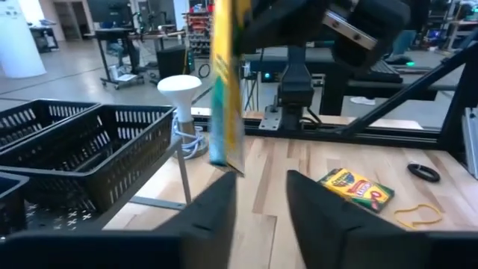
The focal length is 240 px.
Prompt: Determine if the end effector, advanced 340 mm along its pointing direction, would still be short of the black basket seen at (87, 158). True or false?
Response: False.

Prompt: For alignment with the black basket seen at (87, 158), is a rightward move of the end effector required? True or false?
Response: False.

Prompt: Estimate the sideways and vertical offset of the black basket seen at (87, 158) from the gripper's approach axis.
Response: Left 212 mm, down 78 mm.

